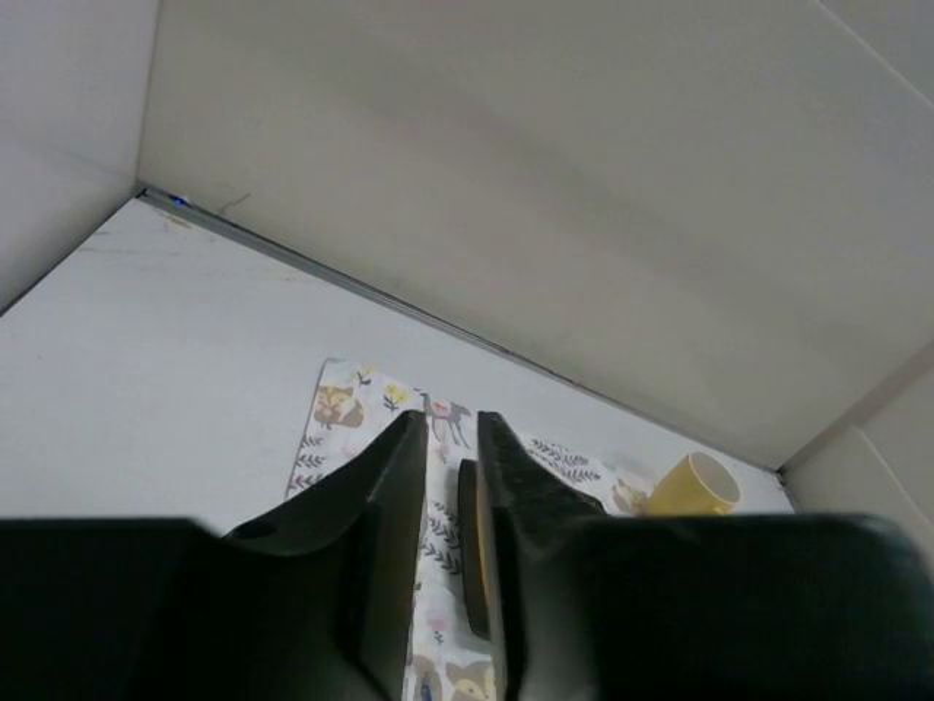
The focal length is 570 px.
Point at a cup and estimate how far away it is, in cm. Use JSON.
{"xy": [698, 488], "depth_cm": 67.6}
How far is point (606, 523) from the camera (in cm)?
3.3
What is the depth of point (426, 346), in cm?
76.4
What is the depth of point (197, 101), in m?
0.649
